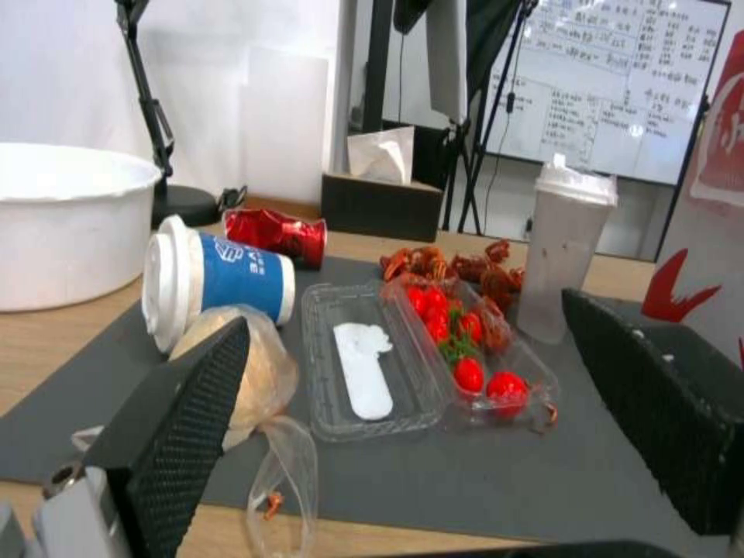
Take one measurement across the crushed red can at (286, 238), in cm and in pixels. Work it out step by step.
Actual size ≈ 13.0 cm
Opposite edges: (225, 227), (325, 245)
Size in pixels = √((325 - 225)² + (245 - 227)²) = 102 px
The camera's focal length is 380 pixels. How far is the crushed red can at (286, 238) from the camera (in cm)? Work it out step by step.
Depth = focal length × actual size / size in pixels = 380 × 13.0 / 102 = 48.4 cm
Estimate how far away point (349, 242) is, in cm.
67.7
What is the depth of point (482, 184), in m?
2.753
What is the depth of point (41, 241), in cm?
34.2
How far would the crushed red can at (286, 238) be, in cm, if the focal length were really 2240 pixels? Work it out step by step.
Depth = focal length × actual size / size in pixels = 2240 × 13.0 / 102 = 285.5 cm
